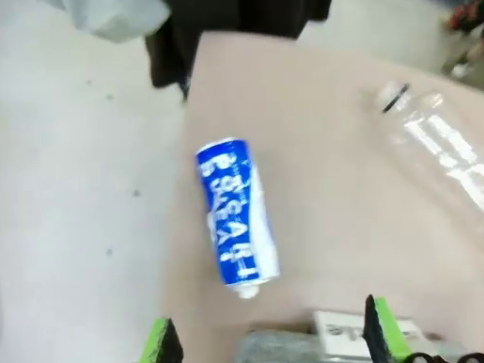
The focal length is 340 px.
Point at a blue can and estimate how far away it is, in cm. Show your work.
Pixel: (237, 220)
Edge pixels: (220, 141), (255, 294)
Size in the image = √((255 − 220)² + (294 − 141)²) = 157 px
True size ≈ 13.8 cm
Depth = focal length × true size ÷ size in the image = 340 × 13.8 ÷ 157 = 29.9 cm
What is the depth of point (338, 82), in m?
0.354
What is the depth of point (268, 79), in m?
0.351
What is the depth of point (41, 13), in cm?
120.5
